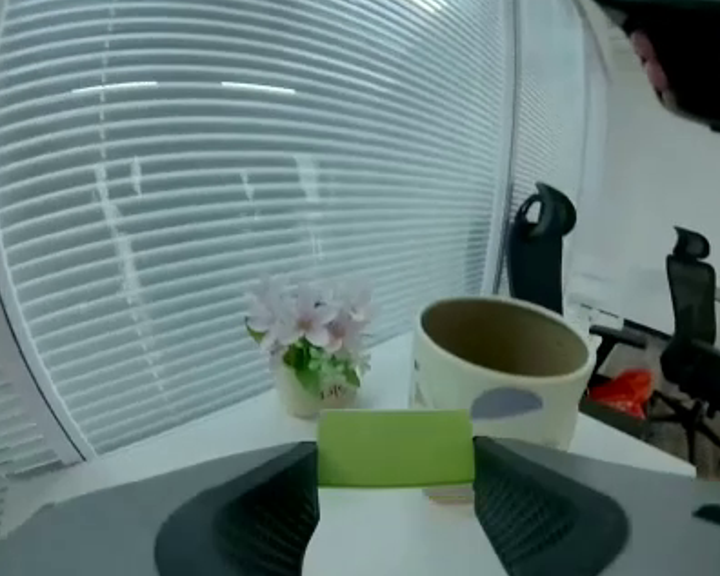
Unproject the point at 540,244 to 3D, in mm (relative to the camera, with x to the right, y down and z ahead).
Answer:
(575, -152, 764)

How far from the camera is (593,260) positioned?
122.4 centimetres

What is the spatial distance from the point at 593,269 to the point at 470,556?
165.6 cm

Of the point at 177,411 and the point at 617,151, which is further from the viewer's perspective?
the point at 617,151

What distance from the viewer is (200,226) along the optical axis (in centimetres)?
34.6

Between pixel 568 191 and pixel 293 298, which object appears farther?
pixel 568 191

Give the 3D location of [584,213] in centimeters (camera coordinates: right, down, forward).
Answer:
(166.1, -60.8, 163.6)

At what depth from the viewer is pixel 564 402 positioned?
16.3 cm

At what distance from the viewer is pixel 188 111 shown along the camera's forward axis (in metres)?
0.295

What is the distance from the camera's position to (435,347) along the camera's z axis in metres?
0.205

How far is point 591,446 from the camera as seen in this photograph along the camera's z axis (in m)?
0.269

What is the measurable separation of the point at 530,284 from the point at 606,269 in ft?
3.186

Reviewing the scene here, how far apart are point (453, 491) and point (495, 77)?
95.0 cm

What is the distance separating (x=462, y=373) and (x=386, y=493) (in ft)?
0.622

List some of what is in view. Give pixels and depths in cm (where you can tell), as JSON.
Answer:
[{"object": "lime-green rectangular toy block", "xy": [395, 449], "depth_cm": 8.3}, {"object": "cream round container", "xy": [500, 369]}]

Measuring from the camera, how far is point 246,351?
42.9cm

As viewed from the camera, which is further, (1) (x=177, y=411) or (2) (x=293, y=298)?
(1) (x=177, y=411)

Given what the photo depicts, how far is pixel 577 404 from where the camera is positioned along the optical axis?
0.579ft
